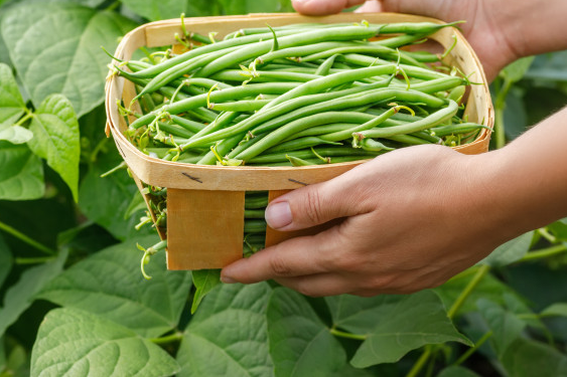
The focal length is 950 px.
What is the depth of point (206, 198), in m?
0.51
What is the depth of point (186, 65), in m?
0.55
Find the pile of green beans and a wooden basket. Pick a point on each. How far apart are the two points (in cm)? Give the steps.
Pile of green beans: pixel (294, 95), depth ≈ 53.3 cm
Wooden basket: pixel (224, 185), depth ≈ 49.8 cm
Difference across the image ≈ 6.2 cm
Depth difference = 53.3 − 49.8 = 3.5 cm
Straight-line distance = √(difference across the image² + depth difference²) = √(6.2² + 3.5²) = 7.1 cm
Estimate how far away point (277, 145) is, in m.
0.53
